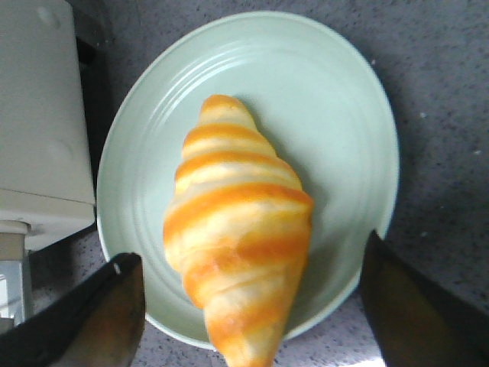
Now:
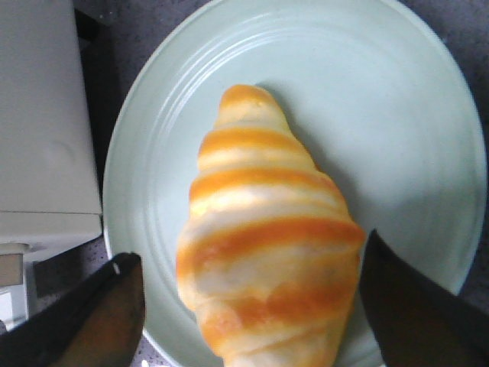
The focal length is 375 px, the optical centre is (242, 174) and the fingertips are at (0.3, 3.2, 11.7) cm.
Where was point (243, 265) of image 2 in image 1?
[218, 220]
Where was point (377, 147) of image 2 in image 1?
[324, 142]
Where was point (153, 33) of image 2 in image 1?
[144, 57]
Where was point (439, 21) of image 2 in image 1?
[368, 48]
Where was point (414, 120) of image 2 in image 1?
[351, 121]
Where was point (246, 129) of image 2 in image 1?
[221, 125]
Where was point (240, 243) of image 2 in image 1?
[216, 203]
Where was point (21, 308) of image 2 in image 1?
[16, 292]
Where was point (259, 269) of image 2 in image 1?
[231, 223]
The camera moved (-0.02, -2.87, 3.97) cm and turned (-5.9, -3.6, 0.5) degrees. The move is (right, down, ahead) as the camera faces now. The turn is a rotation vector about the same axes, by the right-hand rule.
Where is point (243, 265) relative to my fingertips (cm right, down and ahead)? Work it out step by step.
Match in image 1: (218, 220)
Lens distortion: small
Corrected for the turn = (218, 220) rotated by (5.9, 3.6, -0.5) degrees = (242, 181)
Parallax in y = 181 − 265 = -84 px
Pixels from centre = 181 − 174 = 7 px
Depth = (focal length × move down − pixels from centre × move ahead) / parallax = (375 × (-2.87) − 7 × 3.97) / (-84) = (-1076.25 − 27.79) / (-84) = -1104.04 / (-84) = 13.1 cm
Right of the camera = (x − centre x) × depth / focal length = (243 − 242) × 13.1 / 375 = 0.0 cm
Down from the camera = (y − centre y) × depth / focal length = (265 − 174) × 13.1 / 375 = 3.2 cm
From the fingertips = (right, down, depth) − fingertips = (0.0, 3.2, 13.1) − (0.3, 3.2, 11.7) = (-0.3, 0.0, 1.4) cm
Between the fingers? maybe
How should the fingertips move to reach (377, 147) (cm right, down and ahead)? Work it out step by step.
Match in image 1: (324, 142)
Lens distortion: small
Corrected for the turn = (324, 142) rotated by (5.9, 3.6, -0.5) degrees = (350, 101)
Parallax in y = 101 − 147 = -46 px
Pixels from centre = 101 − 174 = -73 px
Depth = (focal length × move down − pixels from centre × move ahead) / parallax = (375 × (-2.87) − (-73) × 3.97) / (-46) = (-1076.25 − (-289.81)) / (-46) = -786.44 / (-46) = 17.1 cm
Right of the camera = (x − centre x) × depth / focal length = (377 − 242) × 17.1 / 375 = 6.2 cm
Down from the camera = (y − centre y) × depth / focal length = (147 − 174) × 17.1 / 375 = -1.2 cm
From the fingertips = (right, down, depth) − fingertips = (6.2, -1.2, 17.1) − (0.3, 3.2, 11.7) = (5.9, -4.4, 5.4) cm
Between the fingers? no
